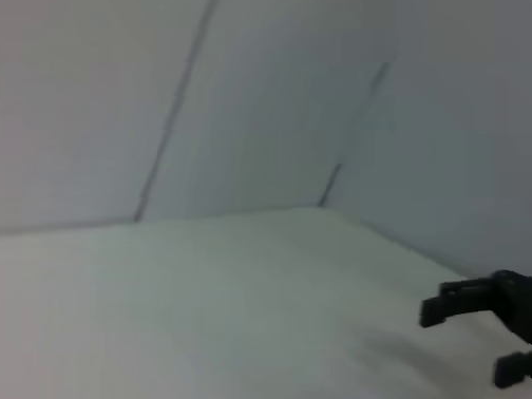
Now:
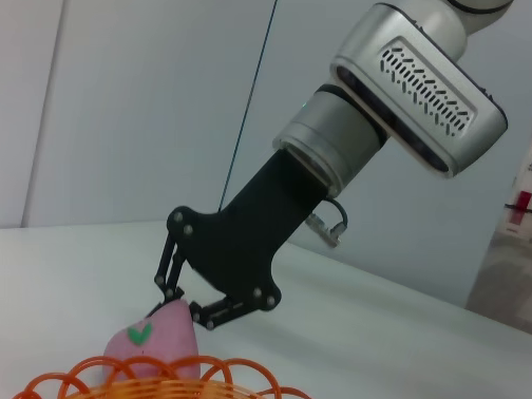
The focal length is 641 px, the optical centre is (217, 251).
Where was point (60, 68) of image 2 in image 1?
[198, 53]
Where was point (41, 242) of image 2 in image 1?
[159, 245]
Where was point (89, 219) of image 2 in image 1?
[200, 212]
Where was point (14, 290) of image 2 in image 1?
[147, 321]
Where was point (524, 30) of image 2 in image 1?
out of view
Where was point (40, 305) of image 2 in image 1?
[178, 344]
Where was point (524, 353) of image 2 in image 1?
out of view
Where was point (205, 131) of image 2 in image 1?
[325, 116]
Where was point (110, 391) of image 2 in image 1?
out of view
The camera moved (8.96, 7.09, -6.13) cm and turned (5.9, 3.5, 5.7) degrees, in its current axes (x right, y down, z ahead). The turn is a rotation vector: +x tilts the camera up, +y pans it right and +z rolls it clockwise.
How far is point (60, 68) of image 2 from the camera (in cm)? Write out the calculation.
Same point in image 1: (198, 53)
Lens distortion: small
Without the rotation = (198, 53) rotated by (-5.9, -3.5, -5.7) degrees = (144, 127)
Shift in x = 144 − 60 = 84 px
Pixels from centre = 144 − 217 = -73 px
Depth = (focal length × move right − pixels from centre × move ahead) ÷ shift = (641 × 8.96 − (-73) × (-6.13)) ÷ 84 = (5743.36 − 447.49) ÷ 84 = 5295.87 ÷ 84 = 63.0 cm
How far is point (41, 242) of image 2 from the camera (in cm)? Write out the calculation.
Same point in image 1: (159, 245)
Lens distortion: small
Without the rotation = (159, 245) rotated by (-5.9, -3.5, -5.7) degrees = (122, 319)
Shift in x = 122 − 41 = 81 px
Pixels from centre = 122 − 217 = -95 px
Depth = (focal length × move right − pixels from centre × move ahead) ÷ shift = (641 × 8.96 − (-95) × (-6.13)) ÷ 81 = (5743.36 − 582.35) ÷ 81 = 5161.01 ÷ 81 = 63.7 cm
